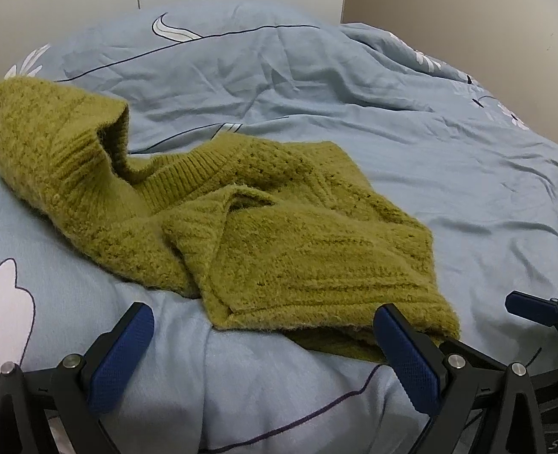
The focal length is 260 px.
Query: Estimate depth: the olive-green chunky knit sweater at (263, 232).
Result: roughly 0.134 m
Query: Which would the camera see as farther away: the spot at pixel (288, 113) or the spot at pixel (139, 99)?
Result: the spot at pixel (288, 113)
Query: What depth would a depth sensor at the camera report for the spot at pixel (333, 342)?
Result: roughly 0.131 m
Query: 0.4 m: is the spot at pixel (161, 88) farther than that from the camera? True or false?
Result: false
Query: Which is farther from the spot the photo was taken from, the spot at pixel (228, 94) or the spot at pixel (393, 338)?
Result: the spot at pixel (228, 94)
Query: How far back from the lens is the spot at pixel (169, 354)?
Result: roughly 0.091 m
